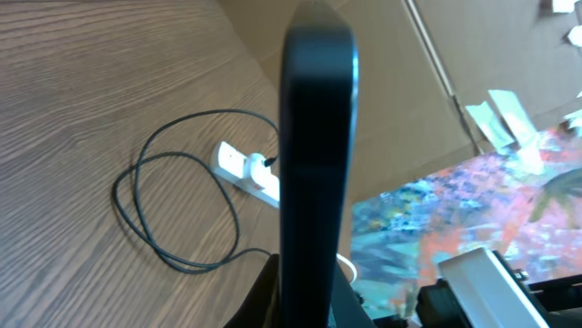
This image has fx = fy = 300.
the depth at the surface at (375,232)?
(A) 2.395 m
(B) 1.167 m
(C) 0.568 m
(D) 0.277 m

(B) 1.167 m

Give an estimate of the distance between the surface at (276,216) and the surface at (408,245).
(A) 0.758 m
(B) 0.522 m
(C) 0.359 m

(A) 0.758 m

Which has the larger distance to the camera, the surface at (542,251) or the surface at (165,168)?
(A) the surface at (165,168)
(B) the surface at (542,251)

(B) the surface at (542,251)

